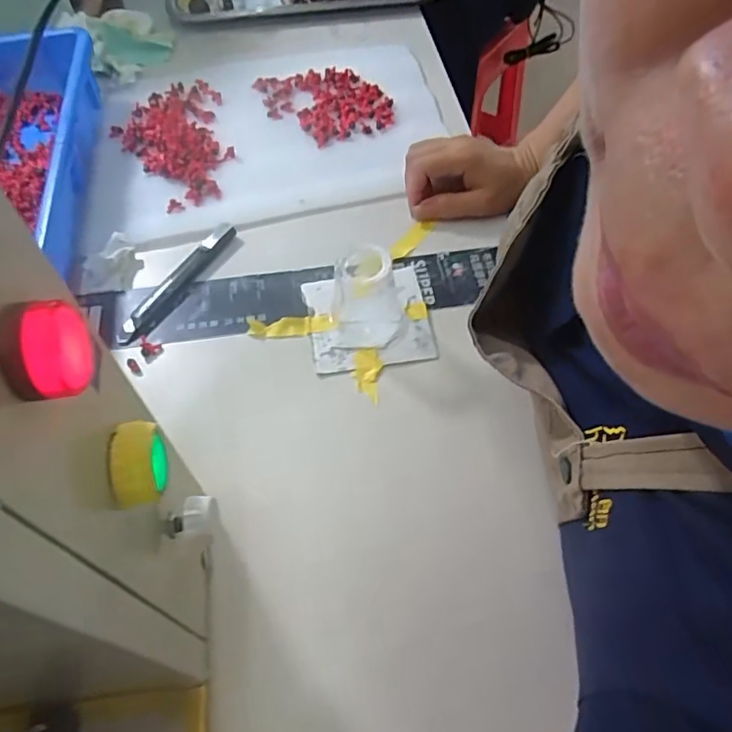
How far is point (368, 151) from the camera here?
1.829ft

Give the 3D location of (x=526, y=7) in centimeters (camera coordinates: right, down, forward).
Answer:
(37.0, -82.7, 132.9)

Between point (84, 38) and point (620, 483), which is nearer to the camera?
point (620, 483)

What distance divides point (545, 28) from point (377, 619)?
1328mm

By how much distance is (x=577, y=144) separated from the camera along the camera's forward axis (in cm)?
29.9

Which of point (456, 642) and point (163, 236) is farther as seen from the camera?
point (163, 236)

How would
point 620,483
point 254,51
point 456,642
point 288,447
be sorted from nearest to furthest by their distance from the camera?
point 620,483 → point 456,642 → point 288,447 → point 254,51

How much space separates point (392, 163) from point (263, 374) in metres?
0.255

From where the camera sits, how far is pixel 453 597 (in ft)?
1.112

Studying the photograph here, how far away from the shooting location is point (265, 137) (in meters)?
0.569

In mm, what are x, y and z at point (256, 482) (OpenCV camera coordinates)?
(-70, 75, 365)

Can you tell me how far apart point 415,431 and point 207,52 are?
0.540 metres

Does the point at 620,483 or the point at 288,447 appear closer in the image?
the point at 620,483

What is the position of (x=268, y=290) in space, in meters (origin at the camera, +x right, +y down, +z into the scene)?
(-0.079, -0.061, 0.465)

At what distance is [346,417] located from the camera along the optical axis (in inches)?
15.77

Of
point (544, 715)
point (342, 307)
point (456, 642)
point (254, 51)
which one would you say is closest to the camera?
point (544, 715)

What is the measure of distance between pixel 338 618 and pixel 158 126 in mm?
482

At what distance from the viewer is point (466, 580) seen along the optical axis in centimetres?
34.4

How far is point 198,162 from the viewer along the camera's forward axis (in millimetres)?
536

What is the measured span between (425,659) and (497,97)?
4.724ft

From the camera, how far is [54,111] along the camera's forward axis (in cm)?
58.3

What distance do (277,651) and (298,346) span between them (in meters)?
0.208

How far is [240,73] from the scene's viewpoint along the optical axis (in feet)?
2.095
